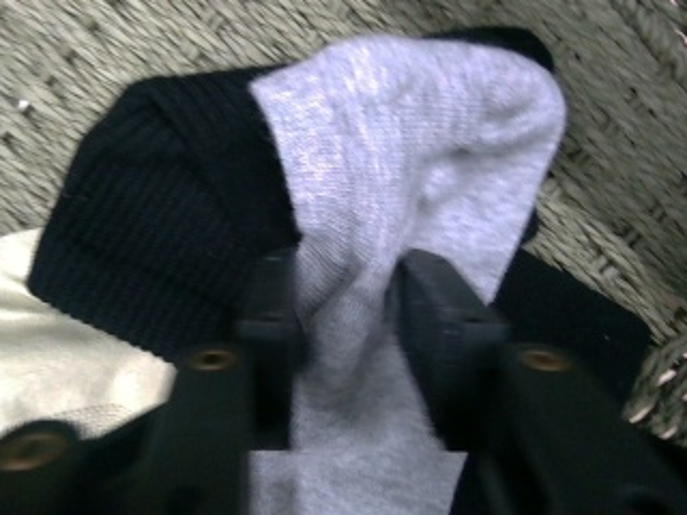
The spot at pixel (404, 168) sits 3.2 inches from the camera.
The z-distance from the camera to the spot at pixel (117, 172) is 4.4 inches.
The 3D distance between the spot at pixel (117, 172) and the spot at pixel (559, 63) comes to 4.8 inches.
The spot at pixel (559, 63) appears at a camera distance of 5.2 inches.
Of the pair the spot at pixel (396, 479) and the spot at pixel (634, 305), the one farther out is the spot at pixel (634, 305).
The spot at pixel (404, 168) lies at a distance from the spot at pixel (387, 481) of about 2.4 inches.
